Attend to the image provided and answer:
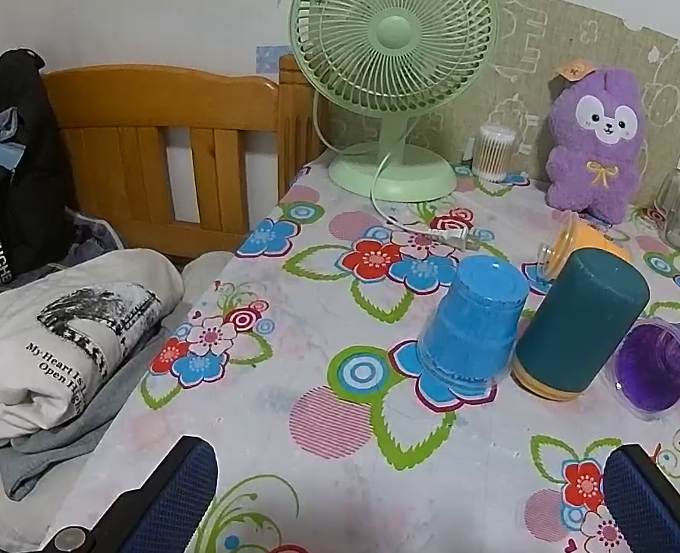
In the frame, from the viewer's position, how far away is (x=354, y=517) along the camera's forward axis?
246mm

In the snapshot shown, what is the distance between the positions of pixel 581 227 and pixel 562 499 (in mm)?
265

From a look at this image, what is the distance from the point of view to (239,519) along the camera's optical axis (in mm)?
242

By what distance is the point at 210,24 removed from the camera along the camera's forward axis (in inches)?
25.97

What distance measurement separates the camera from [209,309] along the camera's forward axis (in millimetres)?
392

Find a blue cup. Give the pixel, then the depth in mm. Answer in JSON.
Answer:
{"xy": [473, 324], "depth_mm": 304}

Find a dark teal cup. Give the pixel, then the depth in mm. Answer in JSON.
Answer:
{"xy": [580, 323], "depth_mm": 274}

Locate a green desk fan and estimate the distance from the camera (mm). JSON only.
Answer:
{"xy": [394, 57], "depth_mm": 434}

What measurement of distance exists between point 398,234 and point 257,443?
0.293 m

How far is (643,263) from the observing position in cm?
48.8

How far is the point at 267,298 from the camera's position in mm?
407

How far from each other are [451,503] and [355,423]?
0.275 feet

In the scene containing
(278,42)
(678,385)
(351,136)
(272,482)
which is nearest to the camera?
(272,482)

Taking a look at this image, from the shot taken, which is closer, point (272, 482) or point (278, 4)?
point (272, 482)

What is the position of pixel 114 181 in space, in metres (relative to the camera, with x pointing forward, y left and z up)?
(0.839, 0.450, 0.190)

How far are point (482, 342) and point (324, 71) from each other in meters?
0.334

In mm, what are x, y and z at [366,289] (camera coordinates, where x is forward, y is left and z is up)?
(424, -24, -12)

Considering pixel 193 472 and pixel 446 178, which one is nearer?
pixel 193 472

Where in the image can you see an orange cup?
(584, 242)

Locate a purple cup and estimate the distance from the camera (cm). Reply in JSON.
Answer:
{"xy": [661, 364], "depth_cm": 31.0}

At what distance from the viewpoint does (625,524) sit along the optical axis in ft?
0.269

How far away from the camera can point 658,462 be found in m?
0.263
